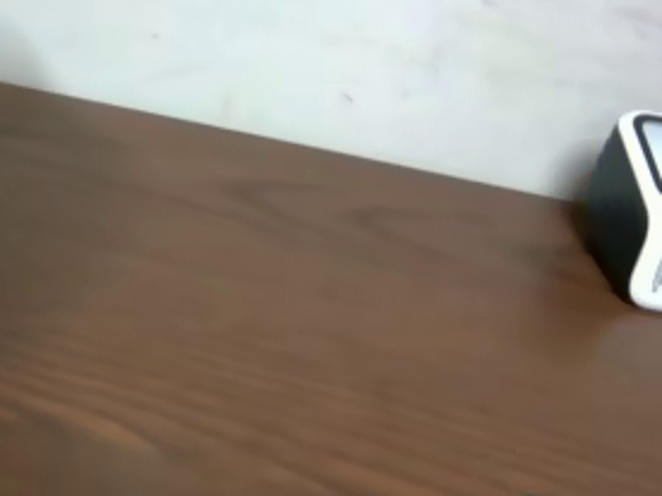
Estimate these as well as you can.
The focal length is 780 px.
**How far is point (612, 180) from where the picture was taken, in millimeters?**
Around 567 mm.

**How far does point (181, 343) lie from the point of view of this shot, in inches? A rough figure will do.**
Around 15 in.

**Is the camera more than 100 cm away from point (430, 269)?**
No.

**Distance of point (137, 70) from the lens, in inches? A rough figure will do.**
Around 23 in.

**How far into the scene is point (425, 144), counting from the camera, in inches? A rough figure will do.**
Around 25 in.

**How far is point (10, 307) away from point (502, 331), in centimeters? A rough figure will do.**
Around 27 cm.

